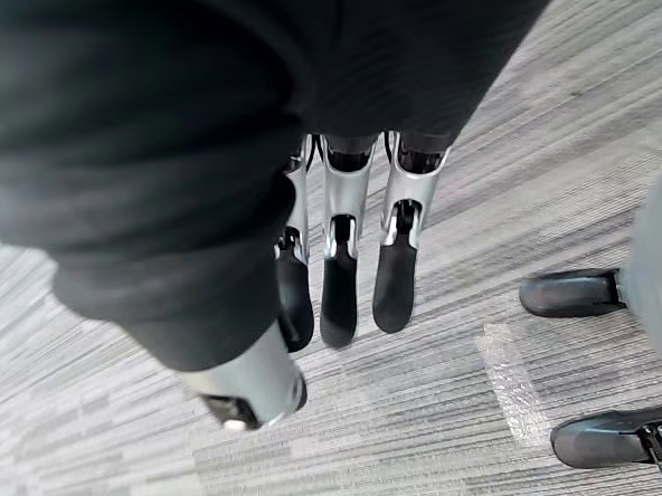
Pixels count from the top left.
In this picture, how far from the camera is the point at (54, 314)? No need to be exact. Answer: 110 cm.
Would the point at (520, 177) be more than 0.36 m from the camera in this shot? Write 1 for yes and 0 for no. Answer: 1
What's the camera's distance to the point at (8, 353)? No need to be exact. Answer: 125 cm.
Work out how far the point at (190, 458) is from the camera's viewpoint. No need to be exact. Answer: 81 cm.
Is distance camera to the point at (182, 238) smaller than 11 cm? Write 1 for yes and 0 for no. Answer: 1
